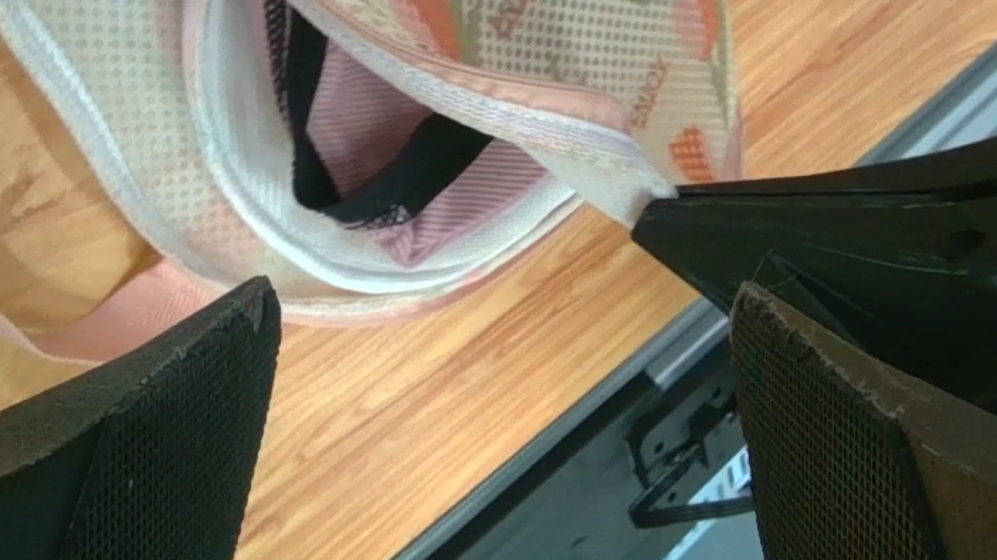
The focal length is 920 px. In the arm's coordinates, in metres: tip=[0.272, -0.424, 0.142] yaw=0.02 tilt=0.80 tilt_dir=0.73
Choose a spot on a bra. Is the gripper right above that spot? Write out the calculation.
Bra: at (379, 148)
Where the gripper would land: (237, 129)
Gap right in the image: about 0.040 m
Gap up in the image: about -0.013 m
Image right, in the arm's axes = (cos(yaw), sin(yaw)) = (cos(0.02), sin(0.02)) = (1.000, 0.020)
Image up, in the arm's axes = (-sin(yaw), cos(yaw)) = (-0.020, 1.000)
Move = gap right * image right + gap up * image up = 0.040 * (1.000, 0.020) + (-0.013) * (-0.020, 1.000) = (0.040, -0.012) m
New position = tip + move = (0.272, -0.424) + (0.040, -0.012) = (0.312, -0.436) m
Length of the move = sqrt(0.040^2 + (-0.012)^2) = 0.042 m
Lined up (within 0.02 m)? 0.042 >= 0.02, so no
